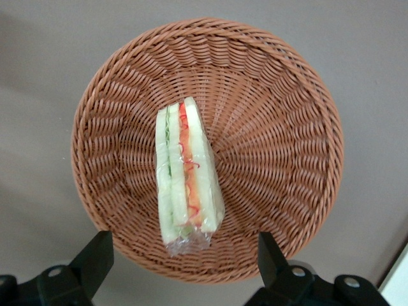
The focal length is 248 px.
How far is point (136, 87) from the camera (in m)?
0.285
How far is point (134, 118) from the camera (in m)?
0.303
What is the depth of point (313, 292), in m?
0.097
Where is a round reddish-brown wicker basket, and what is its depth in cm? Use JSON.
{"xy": [280, 127], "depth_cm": 29.2}
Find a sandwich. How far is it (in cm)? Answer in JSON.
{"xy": [185, 185], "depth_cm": 21.8}
